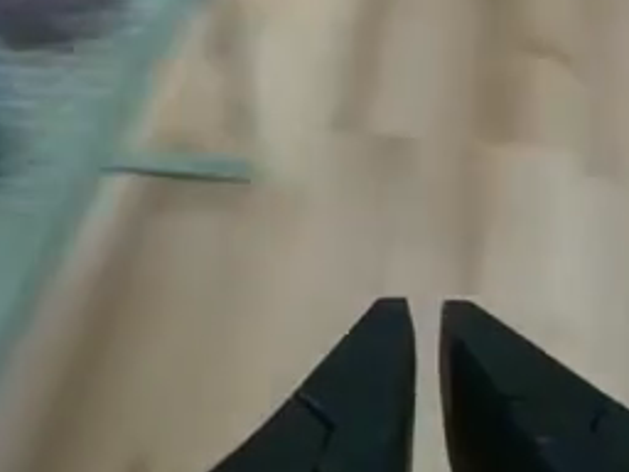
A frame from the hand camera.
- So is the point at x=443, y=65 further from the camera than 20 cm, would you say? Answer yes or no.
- yes
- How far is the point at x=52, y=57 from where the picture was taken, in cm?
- 27.5 cm
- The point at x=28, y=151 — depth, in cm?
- 24.7 cm
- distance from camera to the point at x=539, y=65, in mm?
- 446 mm
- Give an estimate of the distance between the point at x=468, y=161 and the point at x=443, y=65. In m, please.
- 0.077 m
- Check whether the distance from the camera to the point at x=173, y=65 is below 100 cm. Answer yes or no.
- yes
